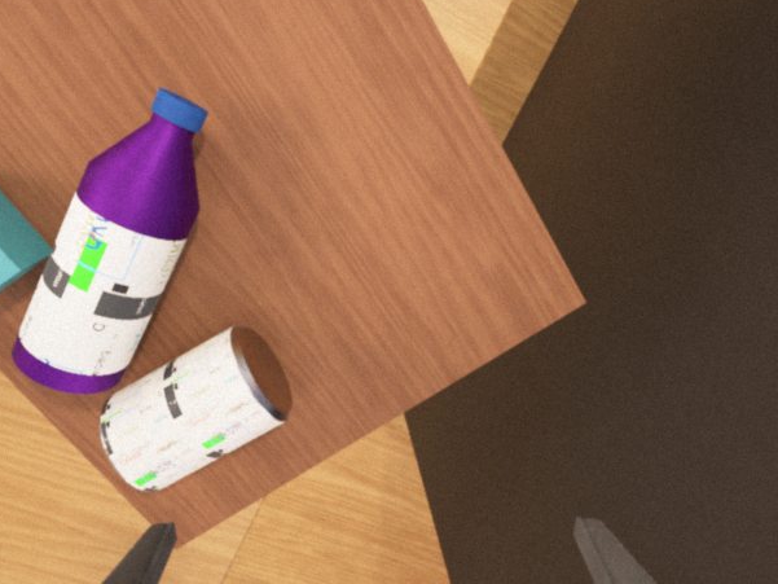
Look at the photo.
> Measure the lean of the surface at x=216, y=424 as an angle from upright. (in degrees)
87°
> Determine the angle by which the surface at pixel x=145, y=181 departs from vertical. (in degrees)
59°
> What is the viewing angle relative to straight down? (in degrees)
20°
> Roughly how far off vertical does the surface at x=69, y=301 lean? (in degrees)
79°
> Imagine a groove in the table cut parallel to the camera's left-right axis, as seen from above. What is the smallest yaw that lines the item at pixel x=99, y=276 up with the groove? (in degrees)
61°
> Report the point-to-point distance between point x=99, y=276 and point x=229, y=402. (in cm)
11cm
